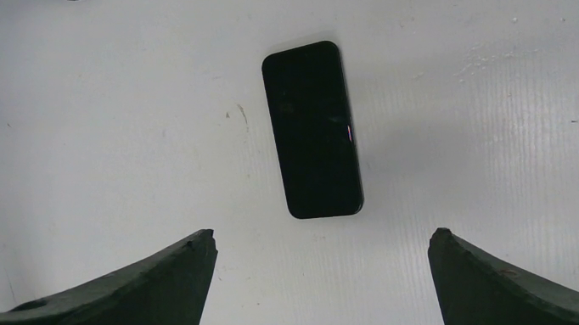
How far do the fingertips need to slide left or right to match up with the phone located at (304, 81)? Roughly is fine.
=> Left: 1 cm.
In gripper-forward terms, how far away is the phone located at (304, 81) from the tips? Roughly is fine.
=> 19 cm.
